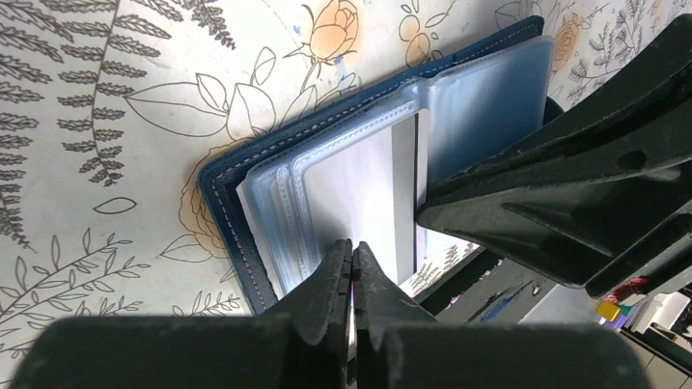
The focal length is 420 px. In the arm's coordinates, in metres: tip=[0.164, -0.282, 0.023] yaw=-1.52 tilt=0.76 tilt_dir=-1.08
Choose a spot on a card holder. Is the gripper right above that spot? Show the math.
Card holder: at (225, 173)
Spot straight below the gripper: (324, 229)
Gap right in the picture ~ -0.035 m
Gap up in the picture ~ 0.039 m
Picture right, in the arm's axes = (cos(yaw), sin(yaw)) = (cos(-1.52), sin(-1.52)) = (0.051, -0.999)
Picture up, in the arm's axes = (-sin(yaw), cos(yaw)) = (0.999, 0.051)
Move = gap right * picture right + gap up * picture up = -0.035 * (0.051, -0.999) + 0.039 * (0.999, 0.051) = (0.037, 0.037) m
Target = tip + move = (0.164, -0.282) + (0.037, 0.037) = (0.201, -0.245) m
Distance to move = sqrt(0.037**2 + 0.037**2) = 0.052 m
Lined up (within 0.02 m)? 0.052 >= 0.02, so no
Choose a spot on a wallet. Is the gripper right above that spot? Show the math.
Wallet: at (478, 91)
Spot straight below the gripper: (324, 229)
Gap right in the picture ~ 0.063 m
Gap up in the picture ~ 0.045 m
Picture right, in the arm's axes = (cos(yaw), sin(yaw)) = (cos(-1.52), sin(-1.52)) = (0.051, -0.999)
Picture up, in the arm's axes = (-sin(yaw), cos(yaw)) = (0.999, 0.051)
Move = gap right * picture right + gap up * picture up = 0.063 * (0.051, -0.999) + 0.045 * (0.999, 0.051) = (0.048, -0.061) m
Target = tip + move = (0.164, -0.282) + (0.048, -0.061) = (0.212, -0.343) m
Distance to move = sqrt(0.048**2 + (-0.061)**2) = 0.078 m
Lined up (within 0.02 m)? 0.078 >= 0.02, so no
